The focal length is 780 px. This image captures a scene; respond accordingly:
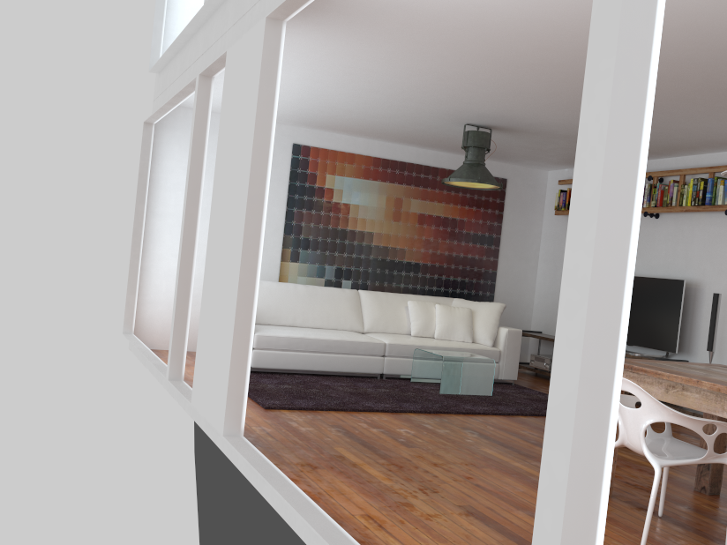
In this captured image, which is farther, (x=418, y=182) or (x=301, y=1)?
(x=418, y=182)

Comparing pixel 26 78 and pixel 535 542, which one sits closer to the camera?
pixel 535 542

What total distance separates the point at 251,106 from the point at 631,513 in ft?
9.15

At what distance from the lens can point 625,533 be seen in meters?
3.57

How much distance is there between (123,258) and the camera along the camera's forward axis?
364 inches

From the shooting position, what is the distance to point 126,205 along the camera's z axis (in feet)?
30.5

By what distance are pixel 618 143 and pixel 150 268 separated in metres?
6.95

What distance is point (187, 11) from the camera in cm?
796

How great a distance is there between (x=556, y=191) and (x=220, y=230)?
6.25 m

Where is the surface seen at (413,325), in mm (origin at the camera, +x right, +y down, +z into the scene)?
(511, 549, 8051)

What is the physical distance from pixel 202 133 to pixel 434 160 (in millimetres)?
4344

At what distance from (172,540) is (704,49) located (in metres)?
6.82

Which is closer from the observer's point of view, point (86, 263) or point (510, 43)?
point (510, 43)

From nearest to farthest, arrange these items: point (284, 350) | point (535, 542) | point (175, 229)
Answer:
1. point (535, 542)
2. point (284, 350)
3. point (175, 229)

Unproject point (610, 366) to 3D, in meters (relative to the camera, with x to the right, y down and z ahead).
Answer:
(0.49, 0.19, 1.55)

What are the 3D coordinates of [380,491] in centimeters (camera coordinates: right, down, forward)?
(8, 107, 381)

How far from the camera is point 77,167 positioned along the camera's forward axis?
894cm

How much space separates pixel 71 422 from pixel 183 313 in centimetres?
380

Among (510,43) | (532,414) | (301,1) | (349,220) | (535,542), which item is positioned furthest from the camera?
(349,220)

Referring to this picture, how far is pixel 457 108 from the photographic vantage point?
6699 millimetres

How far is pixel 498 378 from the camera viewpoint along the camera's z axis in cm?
801

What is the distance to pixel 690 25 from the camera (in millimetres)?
4100

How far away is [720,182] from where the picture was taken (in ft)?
23.7
